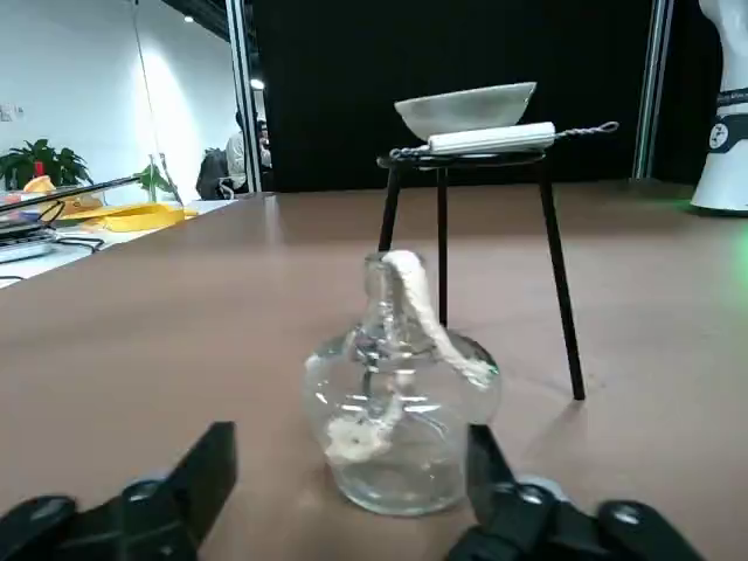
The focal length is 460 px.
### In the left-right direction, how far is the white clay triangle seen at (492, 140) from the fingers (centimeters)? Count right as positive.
+5.7

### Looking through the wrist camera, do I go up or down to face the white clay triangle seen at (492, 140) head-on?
up

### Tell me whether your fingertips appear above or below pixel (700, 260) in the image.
Below

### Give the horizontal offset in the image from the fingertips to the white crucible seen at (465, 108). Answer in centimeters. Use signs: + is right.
+4.5

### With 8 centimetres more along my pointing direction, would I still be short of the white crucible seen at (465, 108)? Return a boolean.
False

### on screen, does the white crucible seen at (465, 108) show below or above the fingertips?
Above

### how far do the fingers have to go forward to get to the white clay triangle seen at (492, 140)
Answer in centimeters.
5.2

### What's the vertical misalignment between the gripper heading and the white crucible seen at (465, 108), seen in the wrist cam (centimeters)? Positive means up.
+12.1

